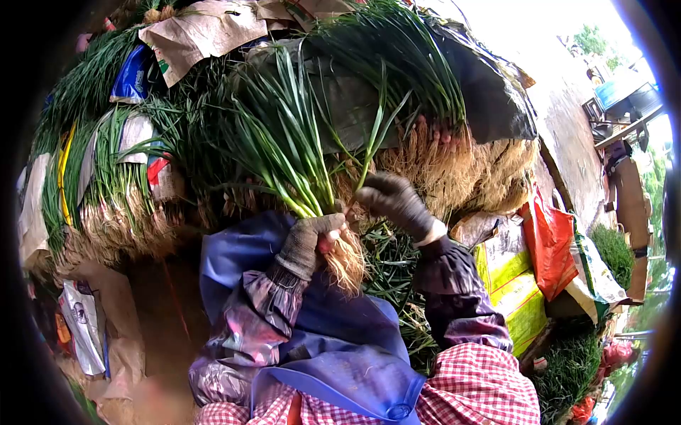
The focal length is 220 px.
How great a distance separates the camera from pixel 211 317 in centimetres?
30.3

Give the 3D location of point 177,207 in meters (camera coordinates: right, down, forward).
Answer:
(-0.533, -0.018, 0.527)

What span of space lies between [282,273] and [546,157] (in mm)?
2021

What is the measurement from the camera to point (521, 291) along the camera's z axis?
2.727 ft

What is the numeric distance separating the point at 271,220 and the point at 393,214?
195 mm

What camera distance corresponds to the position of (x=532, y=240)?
0.914 meters

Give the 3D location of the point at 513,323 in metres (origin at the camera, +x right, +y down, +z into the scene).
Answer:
(0.824, 0.552, 0.745)

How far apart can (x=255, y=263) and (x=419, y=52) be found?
0.511 meters

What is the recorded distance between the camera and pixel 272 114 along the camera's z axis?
370mm

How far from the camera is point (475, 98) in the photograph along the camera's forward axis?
0.370 m

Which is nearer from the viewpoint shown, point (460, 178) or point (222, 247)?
point (222, 247)

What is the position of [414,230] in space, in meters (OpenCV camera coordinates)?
(0.096, 0.024, 0.305)

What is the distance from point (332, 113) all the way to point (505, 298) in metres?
1.131

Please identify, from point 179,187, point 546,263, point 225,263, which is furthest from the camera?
point 546,263

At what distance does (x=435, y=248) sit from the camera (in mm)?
302

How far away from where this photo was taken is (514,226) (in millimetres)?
931

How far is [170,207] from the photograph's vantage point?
511 mm

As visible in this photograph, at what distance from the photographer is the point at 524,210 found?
0.953 meters

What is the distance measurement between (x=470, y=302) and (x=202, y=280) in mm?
428

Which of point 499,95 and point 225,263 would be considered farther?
point 499,95

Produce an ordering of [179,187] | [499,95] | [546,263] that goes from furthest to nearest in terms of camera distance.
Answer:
[546,263], [179,187], [499,95]

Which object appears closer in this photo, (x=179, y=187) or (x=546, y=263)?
(x=179, y=187)

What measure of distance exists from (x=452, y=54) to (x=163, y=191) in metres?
0.840
